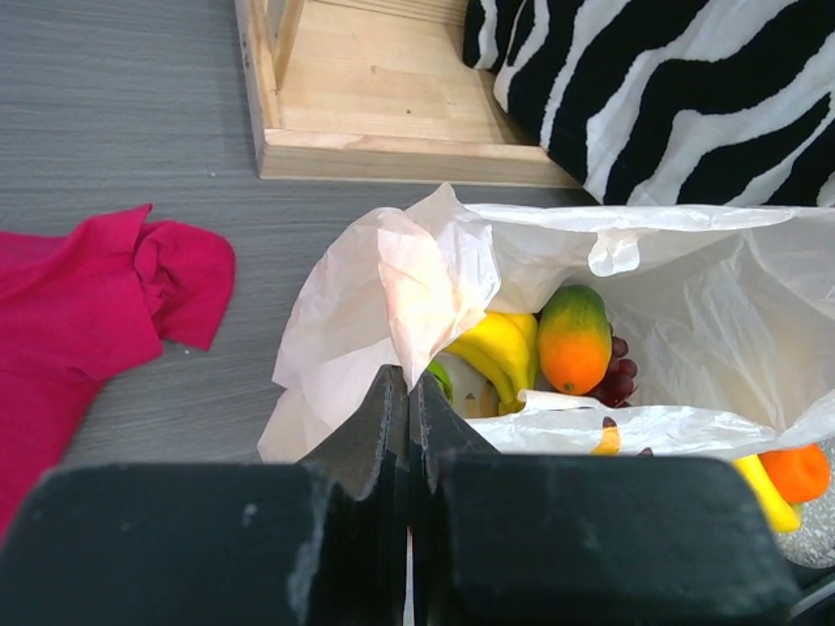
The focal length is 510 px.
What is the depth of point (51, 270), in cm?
33.7
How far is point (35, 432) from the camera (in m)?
0.317
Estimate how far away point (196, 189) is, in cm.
44.0
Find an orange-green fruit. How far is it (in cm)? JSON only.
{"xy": [574, 339], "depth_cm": 41.7}
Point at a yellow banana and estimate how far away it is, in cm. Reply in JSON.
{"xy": [496, 344], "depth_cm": 43.0}
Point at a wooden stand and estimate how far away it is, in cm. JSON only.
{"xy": [380, 118], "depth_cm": 53.7}
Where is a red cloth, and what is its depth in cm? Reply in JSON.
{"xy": [78, 314], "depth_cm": 33.3}
